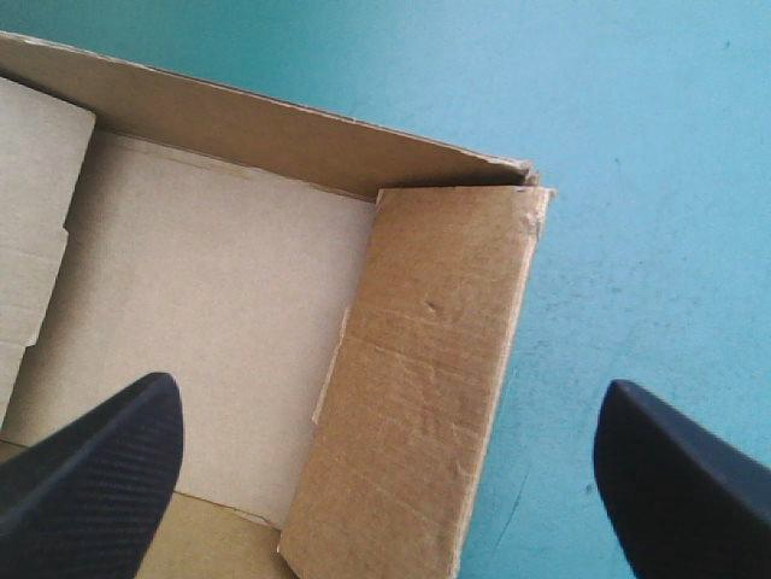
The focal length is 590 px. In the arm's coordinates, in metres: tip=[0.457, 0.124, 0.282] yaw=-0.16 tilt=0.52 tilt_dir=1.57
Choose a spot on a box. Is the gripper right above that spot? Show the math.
Box: at (319, 268)
Where the gripper would land: (410, 388)
Error right in the image ≈ -0.053 m
Error up in the image ≈ 0.059 m
Image right, in the arm's axes = (cos(yaw), sin(yaw)) = (cos(-0.16), sin(-0.16)) = (0.987, -0.159)
Image up, in the arm's axes = (-sin(yaw), cos(yaw)) = (0.159, 0.987)
Move = error right × image right + error up × image up = -0.053 × (0.987, -0.159) + 0.059 × (0.159, 0.987) = (-0.043, 0.067) m
Target = tip + move = (0.457, 0.124) + (-0.043, 0.067) = (0.414, 0.191) m
Length of the move = √((-0.043)² + 0.067²) = 0.080 m
Lined up (within 0.02 m)? 0.080 ≥ 0.02, so no
